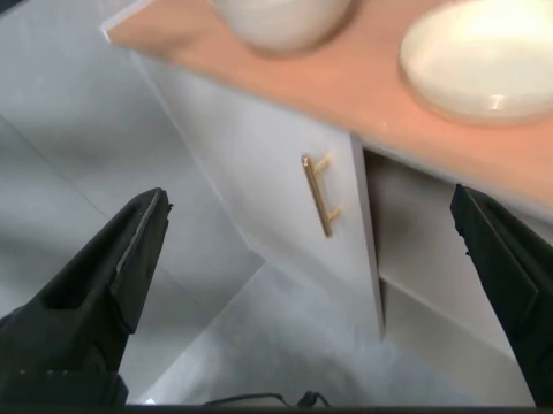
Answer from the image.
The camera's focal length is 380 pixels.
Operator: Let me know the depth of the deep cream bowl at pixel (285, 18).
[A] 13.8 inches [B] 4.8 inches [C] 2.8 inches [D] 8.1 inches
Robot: A
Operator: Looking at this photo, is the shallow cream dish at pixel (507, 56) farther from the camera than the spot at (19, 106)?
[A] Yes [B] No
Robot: B
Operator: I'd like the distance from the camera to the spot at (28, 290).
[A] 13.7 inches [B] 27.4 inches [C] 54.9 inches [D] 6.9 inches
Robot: B
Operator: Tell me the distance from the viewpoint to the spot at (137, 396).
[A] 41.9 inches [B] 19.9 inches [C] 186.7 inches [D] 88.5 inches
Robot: A
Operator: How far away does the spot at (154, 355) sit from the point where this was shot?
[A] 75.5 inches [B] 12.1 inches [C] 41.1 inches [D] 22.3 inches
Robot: C
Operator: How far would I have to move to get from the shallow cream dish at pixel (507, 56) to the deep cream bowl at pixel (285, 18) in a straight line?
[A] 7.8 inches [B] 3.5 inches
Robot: A
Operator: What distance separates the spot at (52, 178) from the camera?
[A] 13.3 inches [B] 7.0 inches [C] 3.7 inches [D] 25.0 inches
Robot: D
